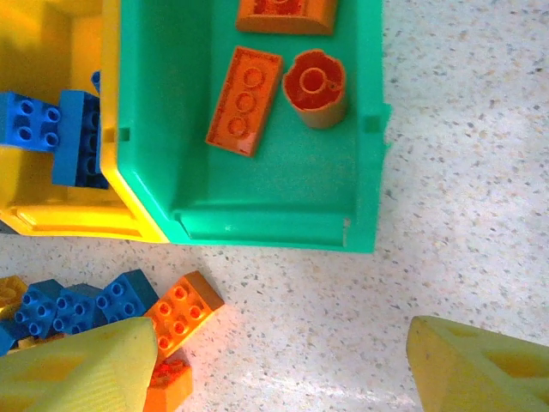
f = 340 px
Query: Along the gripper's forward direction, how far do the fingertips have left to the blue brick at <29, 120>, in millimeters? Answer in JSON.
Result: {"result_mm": 142}
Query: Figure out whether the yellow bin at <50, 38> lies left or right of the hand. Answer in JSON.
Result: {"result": "left"}
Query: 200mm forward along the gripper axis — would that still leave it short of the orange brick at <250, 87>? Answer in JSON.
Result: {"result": false}
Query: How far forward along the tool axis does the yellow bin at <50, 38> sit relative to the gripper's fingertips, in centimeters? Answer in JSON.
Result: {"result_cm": 20.4}
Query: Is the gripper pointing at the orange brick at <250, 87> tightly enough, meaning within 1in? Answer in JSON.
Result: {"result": false}
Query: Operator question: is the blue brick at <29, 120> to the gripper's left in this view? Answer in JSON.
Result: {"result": true}
